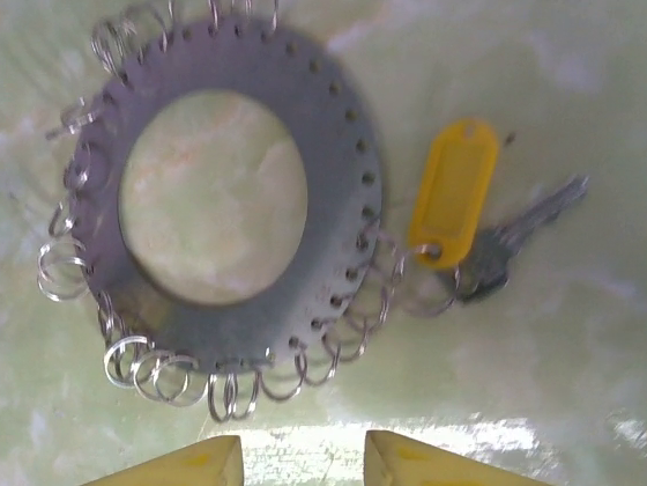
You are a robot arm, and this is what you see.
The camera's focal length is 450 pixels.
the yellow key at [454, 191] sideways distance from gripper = 0.050 metres right.
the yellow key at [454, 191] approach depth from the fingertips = 0.076 metres.
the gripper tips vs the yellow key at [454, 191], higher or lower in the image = Lower.
